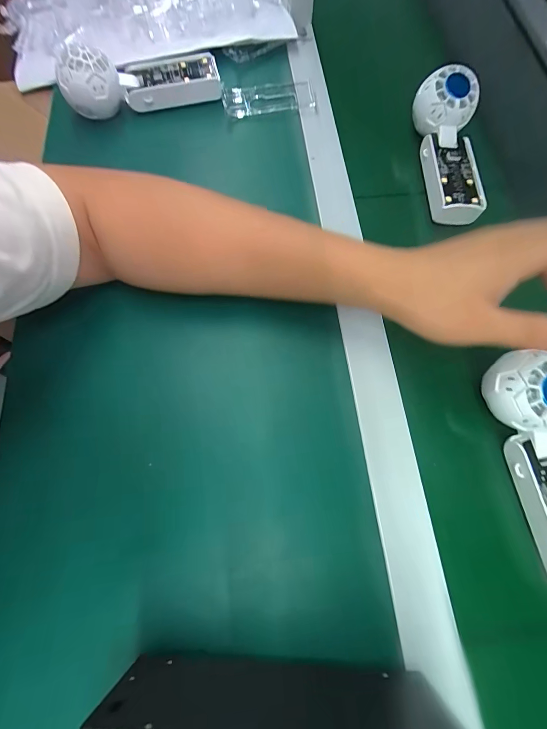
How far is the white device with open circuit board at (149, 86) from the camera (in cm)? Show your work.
Edges: (56, 80), (222, 91)
Actual span: about 18.6 cm
Span in the image = sqrt((222 - 56)^2 + (91 - 80)^2) = 166 px
Focal length: about 340 px
Distance = focal length * actual span / span in the image = 340 * 18.6 / 166 = 38.1 cm
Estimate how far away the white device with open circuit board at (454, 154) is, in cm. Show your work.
Edges: (444, 65), (454, 226)
Actual span: about 16.3 cm
Span in the image = sqrt((454 - 444)^2 + (226 - 65)^2) = 161 px
Distance = focal length * actual span / span in the image = 340 * 16.3 / 161 = 34.4 cm
